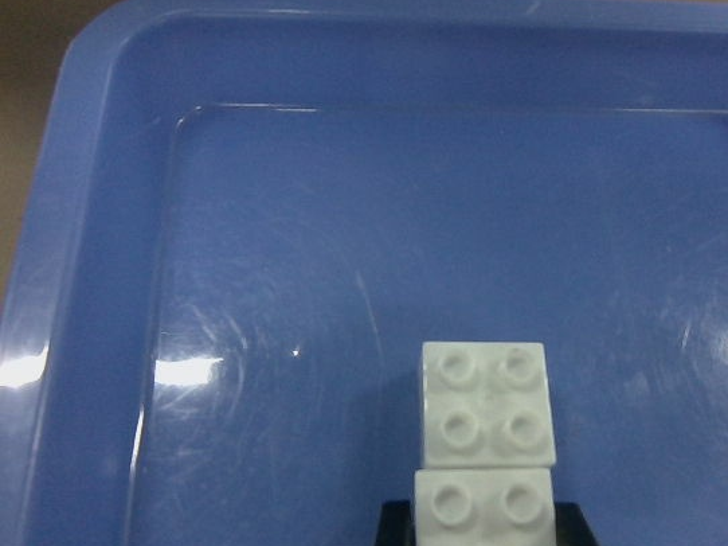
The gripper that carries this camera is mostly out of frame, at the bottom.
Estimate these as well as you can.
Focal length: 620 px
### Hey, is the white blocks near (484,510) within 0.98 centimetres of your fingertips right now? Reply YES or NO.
NO

